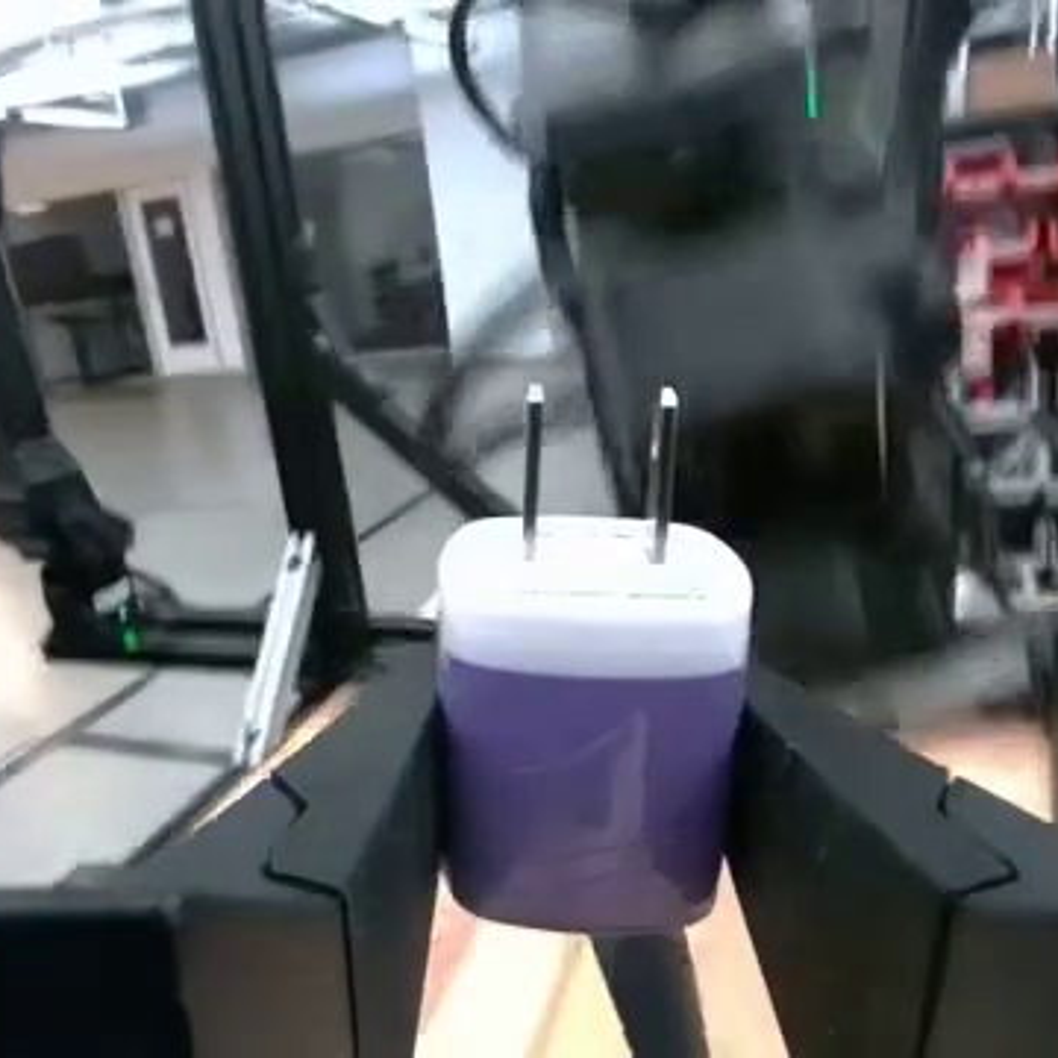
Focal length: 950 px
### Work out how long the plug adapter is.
1.6 inches

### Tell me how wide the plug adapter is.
1.1 inches

